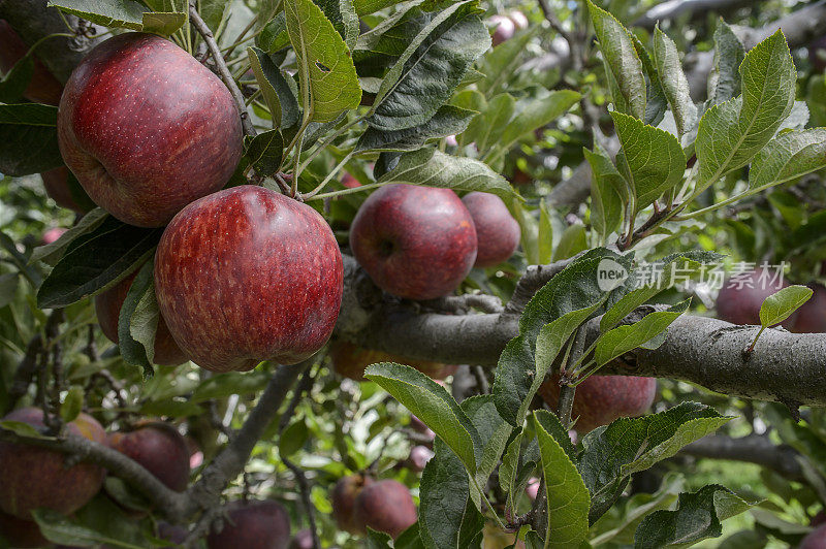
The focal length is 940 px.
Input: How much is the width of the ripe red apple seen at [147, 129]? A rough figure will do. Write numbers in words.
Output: Eight centimetres
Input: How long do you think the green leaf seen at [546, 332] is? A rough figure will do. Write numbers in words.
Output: Eight centimetres
